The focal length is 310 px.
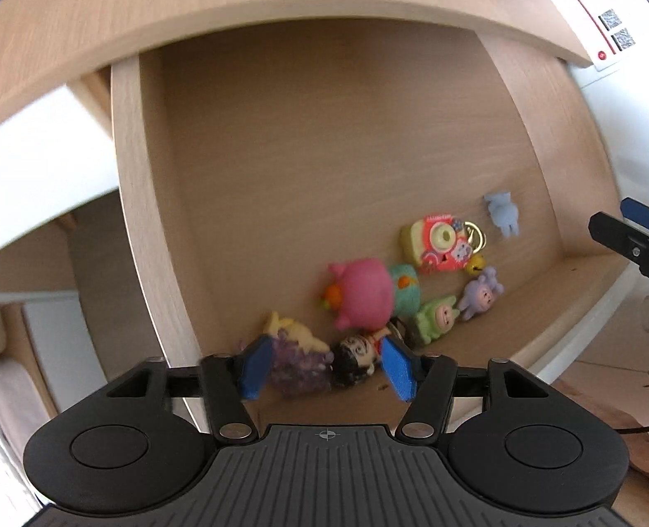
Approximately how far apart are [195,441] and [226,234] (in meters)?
0.16

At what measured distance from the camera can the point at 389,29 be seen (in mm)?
245

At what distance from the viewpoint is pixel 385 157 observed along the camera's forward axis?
233mm

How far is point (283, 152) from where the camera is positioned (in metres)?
0.21

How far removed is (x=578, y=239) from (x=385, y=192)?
0.809 ft

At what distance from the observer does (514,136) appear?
0.28 m

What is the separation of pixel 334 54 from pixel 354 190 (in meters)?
0.13

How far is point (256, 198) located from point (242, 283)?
59 millimetres

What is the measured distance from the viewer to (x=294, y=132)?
215 mm

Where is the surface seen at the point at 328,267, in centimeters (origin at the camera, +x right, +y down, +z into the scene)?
(0.3, 0.2, 21.7)

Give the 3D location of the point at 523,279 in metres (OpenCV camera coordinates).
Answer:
(0.203, 0.016, 0.267)

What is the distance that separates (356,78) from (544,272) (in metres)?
0.27

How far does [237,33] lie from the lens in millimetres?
206

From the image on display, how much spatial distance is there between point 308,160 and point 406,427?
7.64 inches

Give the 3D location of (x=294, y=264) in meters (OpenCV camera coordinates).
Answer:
(-0.020, 0.001, 0.212)

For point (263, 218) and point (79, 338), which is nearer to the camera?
point (263, 218)

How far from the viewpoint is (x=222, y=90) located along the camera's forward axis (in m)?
0.20

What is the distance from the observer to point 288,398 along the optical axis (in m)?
0.20

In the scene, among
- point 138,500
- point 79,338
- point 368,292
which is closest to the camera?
point 138,500

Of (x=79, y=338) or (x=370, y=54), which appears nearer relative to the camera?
(x=370, y=54)

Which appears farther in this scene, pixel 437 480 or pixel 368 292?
pixel 368 292

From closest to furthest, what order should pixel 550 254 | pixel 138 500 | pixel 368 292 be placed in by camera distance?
pixel 138 500
pixel 368 292
pixel 550 254

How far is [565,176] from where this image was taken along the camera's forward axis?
0.26 m
